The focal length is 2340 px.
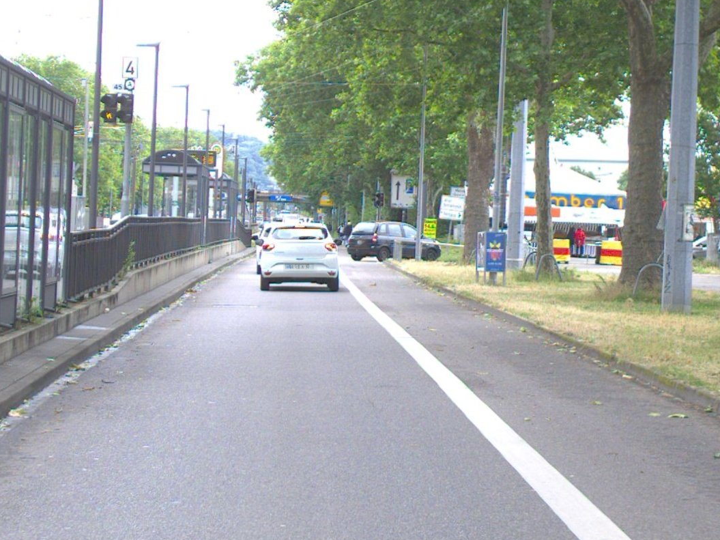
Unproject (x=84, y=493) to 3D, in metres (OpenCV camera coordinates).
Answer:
(-1.56, 1.26, 13.26)

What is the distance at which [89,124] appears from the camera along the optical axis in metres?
28.7

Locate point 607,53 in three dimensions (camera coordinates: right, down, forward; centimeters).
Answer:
(599, -520, 5667)

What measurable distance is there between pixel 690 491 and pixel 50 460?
4.12 metres

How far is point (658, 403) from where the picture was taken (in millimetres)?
20451

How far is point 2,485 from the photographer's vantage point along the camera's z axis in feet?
44.6

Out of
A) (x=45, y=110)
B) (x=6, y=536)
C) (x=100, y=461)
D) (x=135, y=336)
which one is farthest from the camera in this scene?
(x=135, y=336)

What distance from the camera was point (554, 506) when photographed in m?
12.9

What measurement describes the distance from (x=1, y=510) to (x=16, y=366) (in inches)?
339

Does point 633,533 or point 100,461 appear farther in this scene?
point 100,461

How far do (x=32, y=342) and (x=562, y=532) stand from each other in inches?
437

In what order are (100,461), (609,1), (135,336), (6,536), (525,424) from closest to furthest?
1. (6,536)
2. (100,461)
3. (525,424)
4. (135,336)
5. (609,1)

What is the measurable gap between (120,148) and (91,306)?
6.14m

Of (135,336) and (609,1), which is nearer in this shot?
(135,336)

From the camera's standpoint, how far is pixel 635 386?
22.3 m

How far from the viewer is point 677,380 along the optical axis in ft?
71.1

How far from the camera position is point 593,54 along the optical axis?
59.7 m

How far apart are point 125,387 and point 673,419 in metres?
5.14

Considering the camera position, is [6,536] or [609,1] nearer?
[6,536]

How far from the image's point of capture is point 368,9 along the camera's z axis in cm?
5877

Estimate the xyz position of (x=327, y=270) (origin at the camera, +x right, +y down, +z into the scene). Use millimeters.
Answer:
(-711, -3, 50376)

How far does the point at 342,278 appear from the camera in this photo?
5063 cm

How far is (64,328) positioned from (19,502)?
40.8 feet
